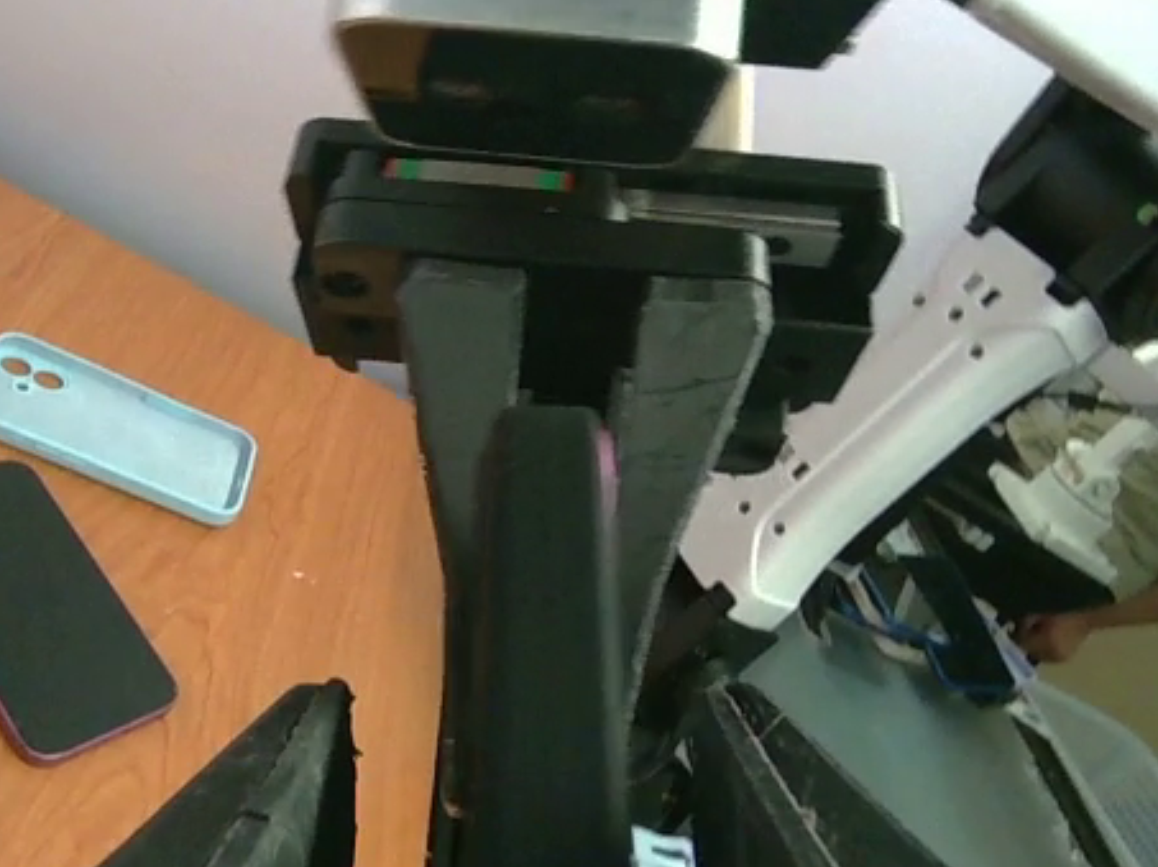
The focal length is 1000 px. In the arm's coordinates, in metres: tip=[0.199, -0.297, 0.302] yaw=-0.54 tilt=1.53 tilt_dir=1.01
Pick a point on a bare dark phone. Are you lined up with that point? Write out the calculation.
Bare dark phone: pixel (21, 604)
Spot straight below the gripper: (524, 747)
Offset right in the picture ≈ -0.077 m
Offset up in the picture ≈ 0.256 m
Picture right, in the arm's axes = (cos(yaw), sin(yaw)) = (cos(-0.54), sin(-0.54)) = (0.858, -0.514)
Picture up, in the arm's axes = (-sin(yaw), cos(yaw)) = (0.514, 0.858)
Move = offset right × picture right + offset up × picture up = -0.077 × (0.858, -0.514) + 0.256 × (0.514, 0.858) = (0.066, 0.259) m
New position = tip + move = (0.199, -0.297) + (0.066, 0.259) = (0.265, -0.038) m
Distance to move = √(0.066² + 0.259²) = 0.267 m
Lined up (within 0.02 m)? 0.267 ≥ 0.02, so no
